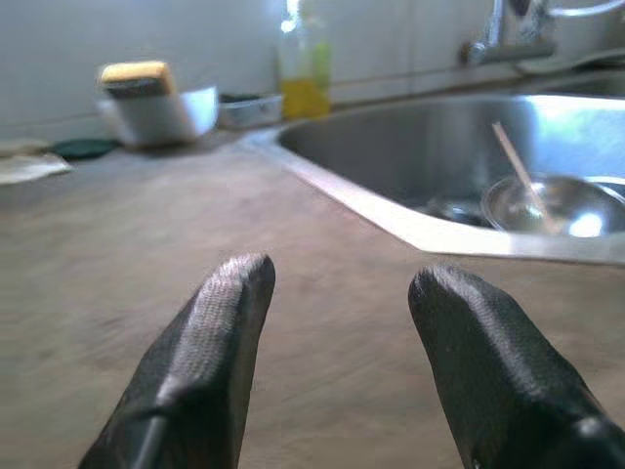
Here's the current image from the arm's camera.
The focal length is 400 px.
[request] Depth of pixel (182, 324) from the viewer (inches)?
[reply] Around 2.7 inches.
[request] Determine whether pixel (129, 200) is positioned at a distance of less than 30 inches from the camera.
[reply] Yes.
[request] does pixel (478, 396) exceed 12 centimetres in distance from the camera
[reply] No.
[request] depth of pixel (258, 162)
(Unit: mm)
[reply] Around 371 millimetres.
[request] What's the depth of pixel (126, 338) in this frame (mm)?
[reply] Around 151 millimetres.
